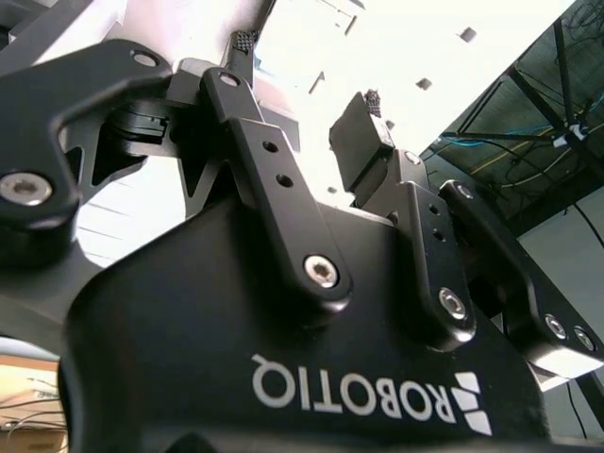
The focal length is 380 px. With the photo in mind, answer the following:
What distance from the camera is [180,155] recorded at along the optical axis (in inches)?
4.71

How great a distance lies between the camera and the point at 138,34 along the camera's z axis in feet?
0.768

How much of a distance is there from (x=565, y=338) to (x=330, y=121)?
0.221m

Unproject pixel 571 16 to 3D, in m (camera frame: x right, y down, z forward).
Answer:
(0.737, -0.566, 1.003)

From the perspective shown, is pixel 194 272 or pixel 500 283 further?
pixel 500 283

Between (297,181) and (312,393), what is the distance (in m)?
0.046

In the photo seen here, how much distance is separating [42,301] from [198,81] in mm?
83

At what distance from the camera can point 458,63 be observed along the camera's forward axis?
0.805ft

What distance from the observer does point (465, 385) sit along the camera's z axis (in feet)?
0.251

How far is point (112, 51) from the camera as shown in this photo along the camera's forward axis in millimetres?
100

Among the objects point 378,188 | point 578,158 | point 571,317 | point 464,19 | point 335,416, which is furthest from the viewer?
point 578,158

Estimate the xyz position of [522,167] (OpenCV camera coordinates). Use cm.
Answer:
(82.7, -21.4, 137.7)

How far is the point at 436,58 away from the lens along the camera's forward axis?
244 millimetres

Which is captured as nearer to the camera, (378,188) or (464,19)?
(378,188)

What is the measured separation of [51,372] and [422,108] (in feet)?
3.355

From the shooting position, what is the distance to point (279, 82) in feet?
0.838

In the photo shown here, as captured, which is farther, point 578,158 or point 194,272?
point 578,158

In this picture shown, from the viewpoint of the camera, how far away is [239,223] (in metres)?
0.082

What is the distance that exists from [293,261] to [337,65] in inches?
8.46

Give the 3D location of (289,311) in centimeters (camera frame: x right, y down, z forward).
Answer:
(-0.2, 1.6, 6.8)

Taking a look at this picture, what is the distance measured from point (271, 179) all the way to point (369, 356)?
42 mm

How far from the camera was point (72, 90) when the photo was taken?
8.4cm

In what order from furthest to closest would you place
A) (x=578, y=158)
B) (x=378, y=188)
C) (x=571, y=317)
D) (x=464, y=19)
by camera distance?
(x=578, y=158), (x=464, y=19), (x=378, y=188), (x=571, y=317)
